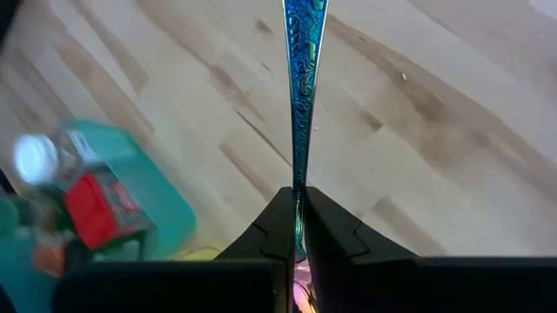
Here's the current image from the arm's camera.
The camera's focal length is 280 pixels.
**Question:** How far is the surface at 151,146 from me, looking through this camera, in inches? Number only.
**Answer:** 13.9

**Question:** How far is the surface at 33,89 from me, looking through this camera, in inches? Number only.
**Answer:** 17.0

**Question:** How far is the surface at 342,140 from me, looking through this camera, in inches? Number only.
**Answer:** 10.8

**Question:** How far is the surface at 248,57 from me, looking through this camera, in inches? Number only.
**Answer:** 11.8

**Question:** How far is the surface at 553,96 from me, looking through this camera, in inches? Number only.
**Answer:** 8.6

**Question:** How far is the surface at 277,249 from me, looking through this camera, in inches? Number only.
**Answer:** 2.4

